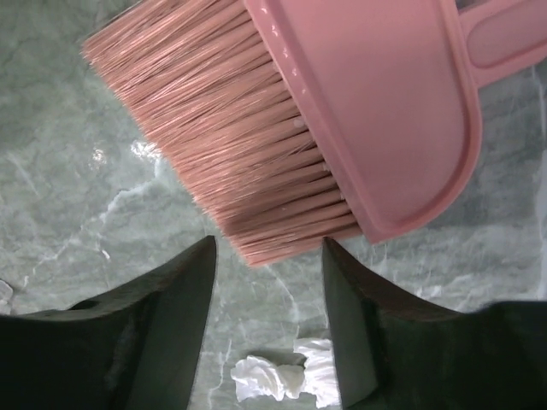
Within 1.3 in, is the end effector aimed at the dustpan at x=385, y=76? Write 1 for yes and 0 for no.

0

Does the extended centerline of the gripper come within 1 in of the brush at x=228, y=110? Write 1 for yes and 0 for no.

0

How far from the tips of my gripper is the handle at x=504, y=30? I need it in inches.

4

